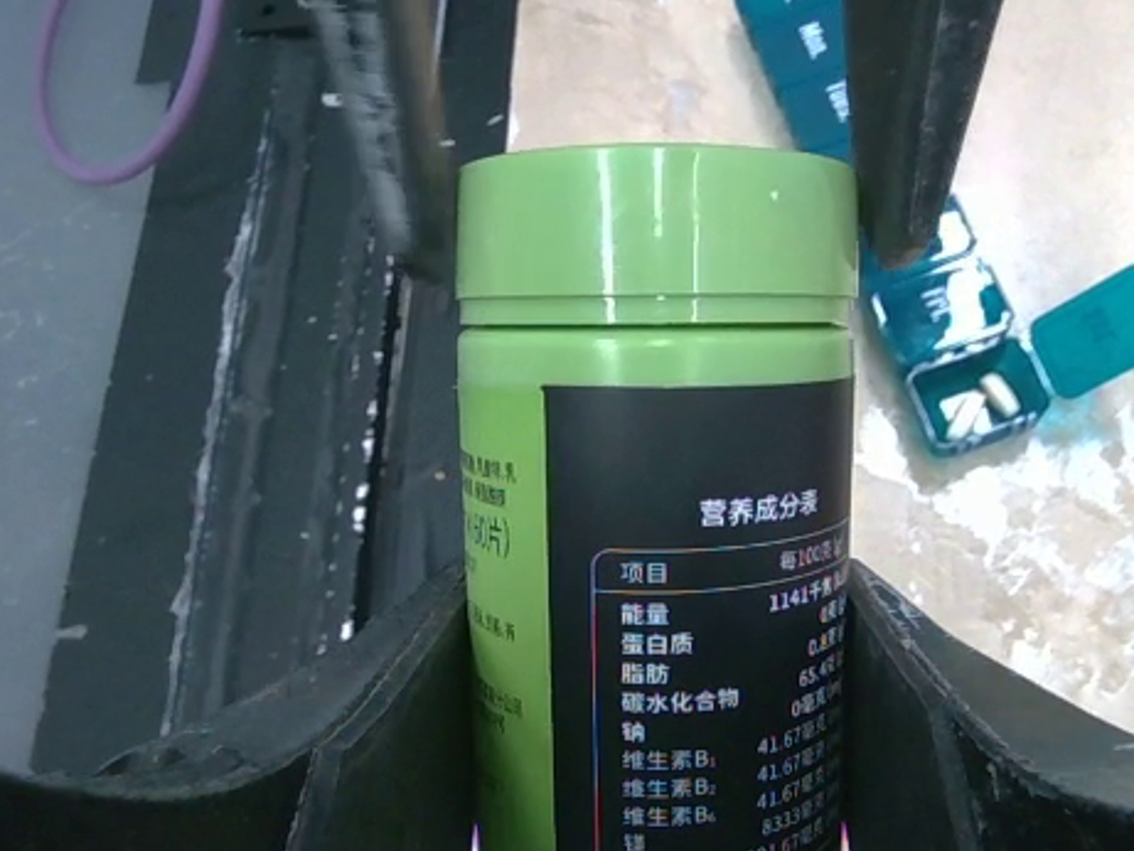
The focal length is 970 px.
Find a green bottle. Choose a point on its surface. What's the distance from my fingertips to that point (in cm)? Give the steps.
Where the fingertips would meet: pixel (662, 579), depth ≈ 14.9 cm
Green bottle: pixel (660, 293), depth ≈ 9.7 cm
Ahead = object depth − fingertip depth = 9.7 − 14.9 = -5.2 cm
Right of the fingertips ≈ 0.0 cm
Down from the fingertips ≈ -3.5 cm
Total distance = √(ahead² + right² + down²) = √((-5.2)² + 0.0² + (-3.5)²) = 6.3 cm
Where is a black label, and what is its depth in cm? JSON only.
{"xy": [697, 502], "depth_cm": 10.1}
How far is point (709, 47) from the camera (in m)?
0.381
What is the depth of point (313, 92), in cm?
39.9
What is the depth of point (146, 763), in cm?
7.2
